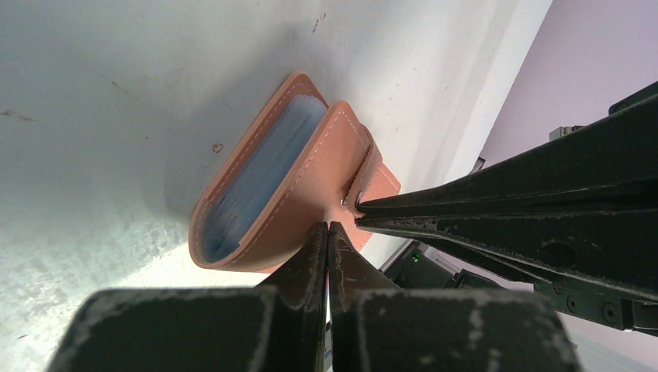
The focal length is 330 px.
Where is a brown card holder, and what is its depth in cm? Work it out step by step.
Location: (309, 186)
Endpoints: (247, 271), (355, 116)
Apparent size = √((355 − 247)² + (271 − 116)²) = 189 px
Real size ≈ 6.6 cm
Depth = focal length × real size / apparent size = 330 × 6.6 / 189 = 11.5 cm
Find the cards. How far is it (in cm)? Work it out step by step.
Location: (264, 174)
Endpoints: (205, 257), (312, 96)
Apparent size = √((312 − 205)² + (257 − 96)²) = 193 px
Real size ≈ 7.1 cm
Depth = focal length × real size / apparent size = 330 × 7.1 / 193 = 12.1 cm
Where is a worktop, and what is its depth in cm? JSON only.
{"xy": [116, 94], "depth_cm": 8.0}
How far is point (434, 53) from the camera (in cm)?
21.7
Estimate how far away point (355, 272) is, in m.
0.087
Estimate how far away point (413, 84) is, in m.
0.214
